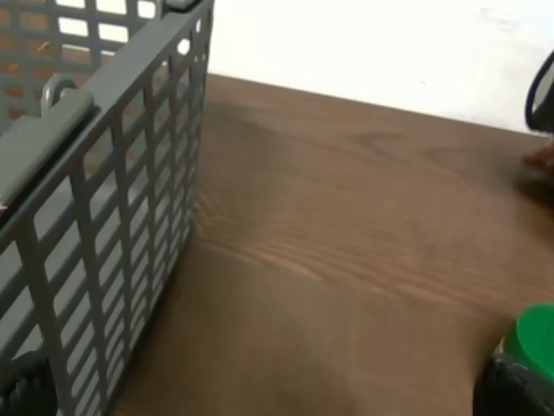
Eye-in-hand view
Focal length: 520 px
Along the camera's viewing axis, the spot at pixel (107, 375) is 31.4 centimetres out.
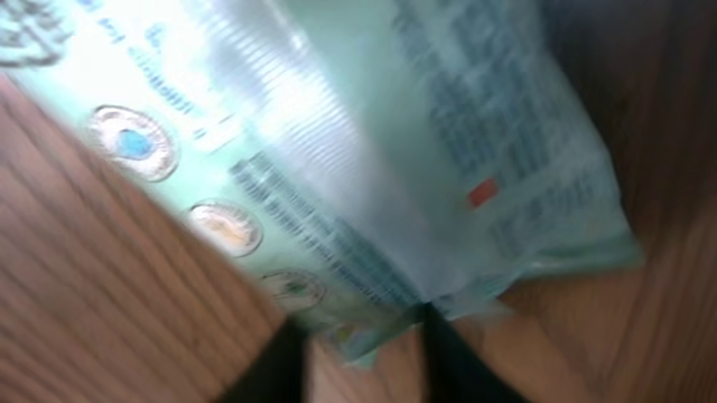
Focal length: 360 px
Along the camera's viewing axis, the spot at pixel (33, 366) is 9.9 centimetres out.
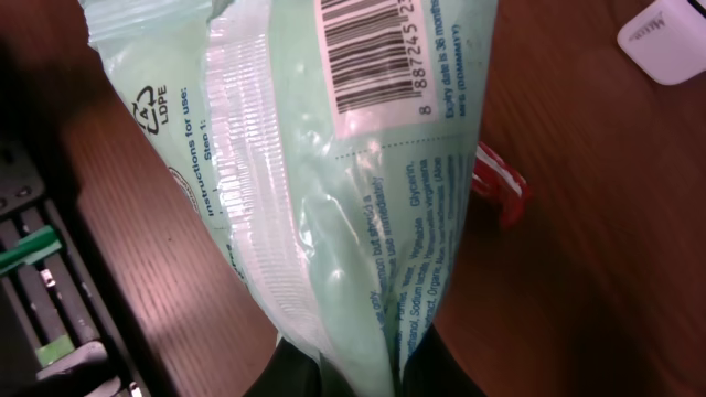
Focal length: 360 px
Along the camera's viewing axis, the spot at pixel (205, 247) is 32.5 centimetres out.
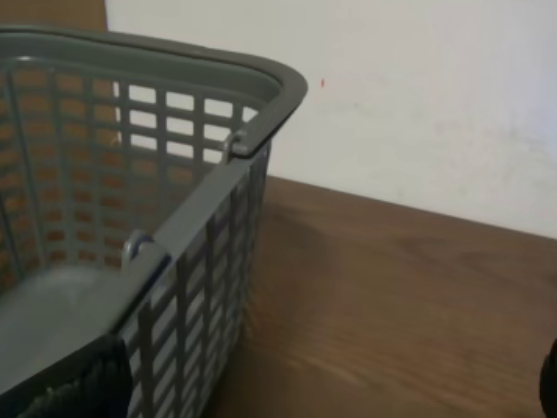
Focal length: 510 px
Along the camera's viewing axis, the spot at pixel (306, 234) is 68.2 centimetres out.
